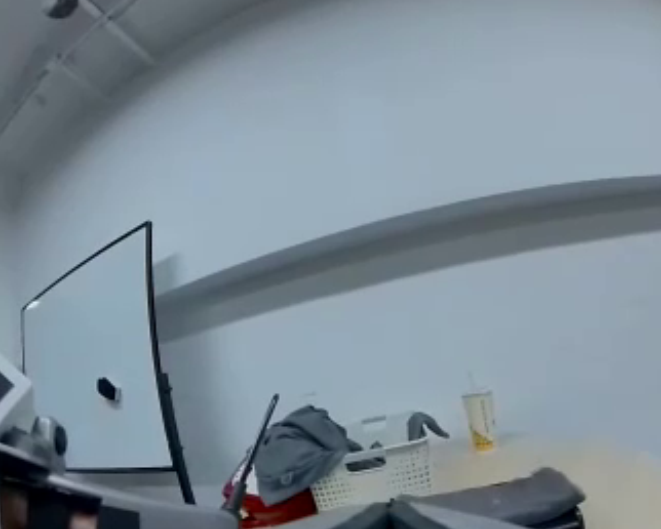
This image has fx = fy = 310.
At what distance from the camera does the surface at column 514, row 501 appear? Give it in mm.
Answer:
About 252 millimeters
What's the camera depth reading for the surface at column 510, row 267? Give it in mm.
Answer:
About 935 millimeters
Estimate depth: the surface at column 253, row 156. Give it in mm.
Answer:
About 1251 millimeters
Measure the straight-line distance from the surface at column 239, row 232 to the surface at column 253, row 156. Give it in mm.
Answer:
About 315 millimeters
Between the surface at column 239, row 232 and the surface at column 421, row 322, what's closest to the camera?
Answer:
The surface at column 421, row 322
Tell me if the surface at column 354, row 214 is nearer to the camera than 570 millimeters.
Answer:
Nope
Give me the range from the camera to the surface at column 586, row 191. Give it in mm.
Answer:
About 851 millimeters
